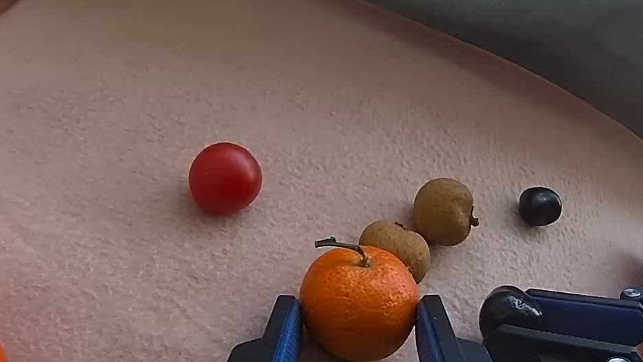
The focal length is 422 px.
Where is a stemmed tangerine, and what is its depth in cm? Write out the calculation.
Pixel: (357, 302)
Opposite edges: (301, 308), (418, 302)
Apparent span = √((418 - 301)² + (308 - 302)²) = 117 px
Real span ≈ 3.4 cm
Depth = focal length × real span / apparent span = 422 × 3.4 / 117 = 12.3 cm
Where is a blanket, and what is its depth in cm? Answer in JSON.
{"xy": [93, 85], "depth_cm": 15.4}
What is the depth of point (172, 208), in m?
0.137
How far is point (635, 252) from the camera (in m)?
0.259
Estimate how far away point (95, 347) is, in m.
0.096
